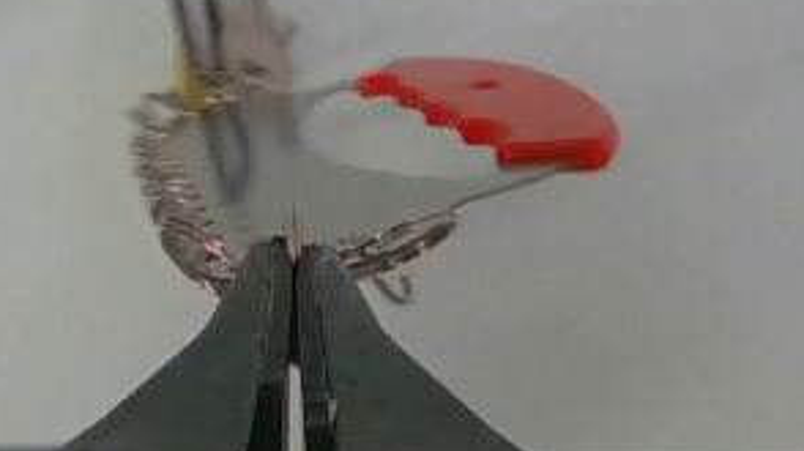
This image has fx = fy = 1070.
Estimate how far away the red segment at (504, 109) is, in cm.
35.5
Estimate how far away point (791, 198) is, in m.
0.352
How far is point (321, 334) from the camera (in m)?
0.109
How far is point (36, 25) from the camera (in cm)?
36.1
